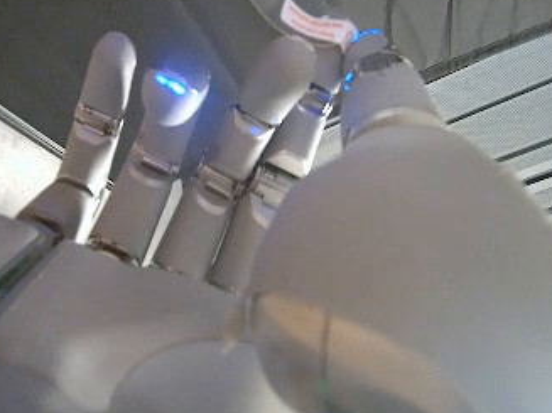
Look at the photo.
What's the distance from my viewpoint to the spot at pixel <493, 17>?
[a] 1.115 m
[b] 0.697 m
[b] 0.697 m

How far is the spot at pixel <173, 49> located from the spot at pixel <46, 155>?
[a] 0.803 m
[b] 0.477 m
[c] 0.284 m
[b] 0.477 m

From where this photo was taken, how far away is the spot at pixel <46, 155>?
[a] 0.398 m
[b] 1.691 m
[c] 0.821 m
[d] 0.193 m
[c] 0.821 m

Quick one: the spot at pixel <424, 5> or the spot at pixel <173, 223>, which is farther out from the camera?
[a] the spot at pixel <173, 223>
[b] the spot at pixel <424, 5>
[b] the spot at pixel <424, 5>

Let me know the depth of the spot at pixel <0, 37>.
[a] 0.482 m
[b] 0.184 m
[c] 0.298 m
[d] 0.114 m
[a] 0.482 m

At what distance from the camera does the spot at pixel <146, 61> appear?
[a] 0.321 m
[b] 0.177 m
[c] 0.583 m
[c] 0.583 m

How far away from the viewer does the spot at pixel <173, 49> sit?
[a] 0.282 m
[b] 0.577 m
[b] 0.577 m

